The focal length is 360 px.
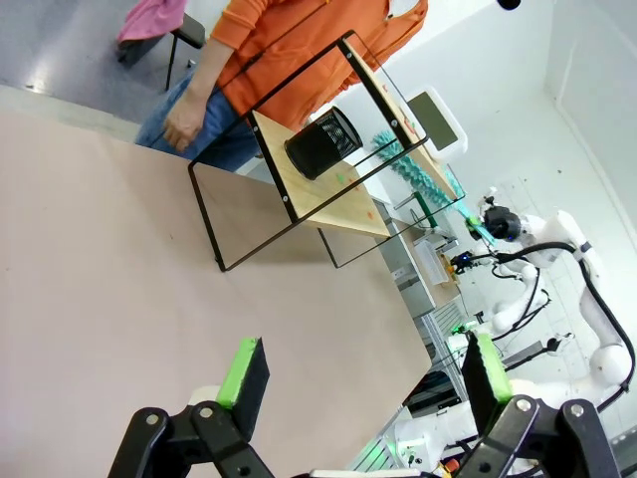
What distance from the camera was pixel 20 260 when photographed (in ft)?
0.926

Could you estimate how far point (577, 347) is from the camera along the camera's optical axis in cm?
275.4

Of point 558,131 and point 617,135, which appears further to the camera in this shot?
point 558,131

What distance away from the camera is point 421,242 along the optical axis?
7.263 feet

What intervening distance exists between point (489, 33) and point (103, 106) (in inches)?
98.33

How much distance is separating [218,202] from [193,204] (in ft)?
0.229

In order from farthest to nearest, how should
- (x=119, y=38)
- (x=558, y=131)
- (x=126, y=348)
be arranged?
1. (x=558, y=131)
2. (x=119, y=38)
3. (x=126, y=348)

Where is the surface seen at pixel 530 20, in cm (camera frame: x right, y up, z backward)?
(155.7, 164.0, -193.9)

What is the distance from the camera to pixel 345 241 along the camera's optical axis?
40.60 inches

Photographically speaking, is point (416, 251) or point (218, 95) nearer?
point (218, 95)

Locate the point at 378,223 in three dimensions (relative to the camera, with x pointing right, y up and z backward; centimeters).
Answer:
(13.3, 4.6, -78.9)

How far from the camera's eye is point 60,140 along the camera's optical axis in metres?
0.384

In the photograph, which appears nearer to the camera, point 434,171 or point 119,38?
point 434,171

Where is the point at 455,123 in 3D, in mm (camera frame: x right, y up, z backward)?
(234, 206, -564)

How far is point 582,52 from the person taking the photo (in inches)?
75.98

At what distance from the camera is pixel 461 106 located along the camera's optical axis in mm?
2841

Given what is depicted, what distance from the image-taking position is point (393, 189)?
2350 millimetres

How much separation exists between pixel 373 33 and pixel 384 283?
0.740m

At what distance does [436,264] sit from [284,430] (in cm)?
187.7

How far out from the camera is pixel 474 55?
2.220 meters

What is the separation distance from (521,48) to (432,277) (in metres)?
1.980

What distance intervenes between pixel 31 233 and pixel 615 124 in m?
3.403

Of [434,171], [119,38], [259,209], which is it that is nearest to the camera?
[434,171]
